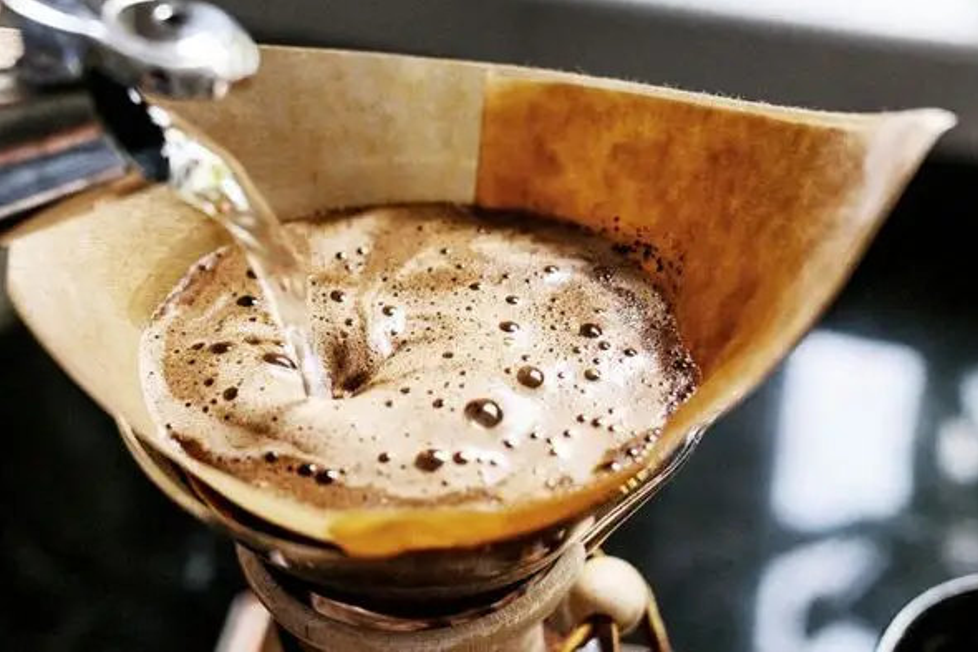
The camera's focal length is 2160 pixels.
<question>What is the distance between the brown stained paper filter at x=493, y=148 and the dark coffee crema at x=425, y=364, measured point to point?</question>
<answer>62 millimeters</answer>
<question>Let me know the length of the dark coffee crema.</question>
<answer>102 millimeters</answer>
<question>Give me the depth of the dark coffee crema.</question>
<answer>404 millimeters</answer>
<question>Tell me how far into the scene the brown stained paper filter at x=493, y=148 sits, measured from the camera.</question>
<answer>447 millimeters</answer>
